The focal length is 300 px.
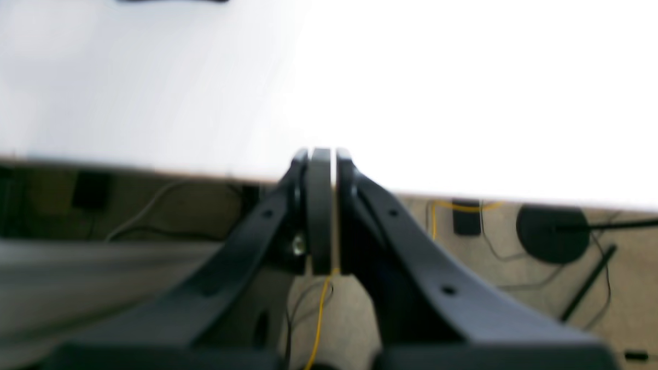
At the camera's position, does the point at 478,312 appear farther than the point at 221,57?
No

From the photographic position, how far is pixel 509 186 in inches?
8.12

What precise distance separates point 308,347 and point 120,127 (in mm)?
867

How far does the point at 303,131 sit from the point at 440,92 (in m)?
0.104

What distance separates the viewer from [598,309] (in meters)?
0.945

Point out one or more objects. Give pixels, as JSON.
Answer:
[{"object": "yellow cable", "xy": [318, 328]}]

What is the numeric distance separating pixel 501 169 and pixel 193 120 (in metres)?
0.217

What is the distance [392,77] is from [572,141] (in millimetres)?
137

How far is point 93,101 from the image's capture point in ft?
0.681

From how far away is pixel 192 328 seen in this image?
0.049 metres

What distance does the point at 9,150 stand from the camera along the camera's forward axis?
20.2cm

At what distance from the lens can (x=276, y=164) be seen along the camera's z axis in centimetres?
20.5

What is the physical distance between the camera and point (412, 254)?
0.067 meters

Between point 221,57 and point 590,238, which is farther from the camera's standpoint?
point 590,238

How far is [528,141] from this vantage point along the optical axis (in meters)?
0.213

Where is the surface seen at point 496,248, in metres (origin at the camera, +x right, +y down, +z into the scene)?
(0.538, 0.204, 0.959)

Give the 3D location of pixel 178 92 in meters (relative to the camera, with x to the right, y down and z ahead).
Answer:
(-0.106, -0.065, 0.210)

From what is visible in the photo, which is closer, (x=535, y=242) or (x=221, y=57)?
(x=221, y=57)
